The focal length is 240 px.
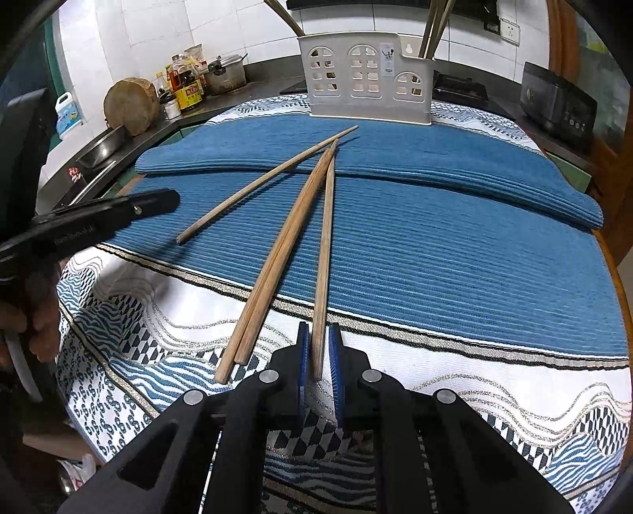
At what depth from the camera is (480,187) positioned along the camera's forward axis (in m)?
0.180

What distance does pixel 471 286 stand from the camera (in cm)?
13.3

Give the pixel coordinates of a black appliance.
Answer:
(558, 106)

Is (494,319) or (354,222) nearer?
(494,319)

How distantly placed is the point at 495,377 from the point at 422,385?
45mm

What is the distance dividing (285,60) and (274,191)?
1.117 metres

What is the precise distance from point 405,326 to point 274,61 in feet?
4.247

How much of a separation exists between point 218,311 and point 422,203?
0.178 meters

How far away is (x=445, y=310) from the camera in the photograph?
0.127m

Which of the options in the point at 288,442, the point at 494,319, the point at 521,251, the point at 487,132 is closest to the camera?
the point at 288,442

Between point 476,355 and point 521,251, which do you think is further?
point 521,251

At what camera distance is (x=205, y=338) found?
13.5 cm

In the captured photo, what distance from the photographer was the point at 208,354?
0.421 feet

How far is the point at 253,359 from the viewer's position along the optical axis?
0.124 metres

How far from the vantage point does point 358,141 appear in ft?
0.839

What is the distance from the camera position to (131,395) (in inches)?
4.35

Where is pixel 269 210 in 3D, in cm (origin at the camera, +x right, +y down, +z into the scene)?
(-4.0, -5.0, 20.2)

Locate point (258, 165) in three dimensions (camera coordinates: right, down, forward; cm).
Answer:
(-6.2, -11.3, 24.3)

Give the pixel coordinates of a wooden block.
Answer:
(131, 105)
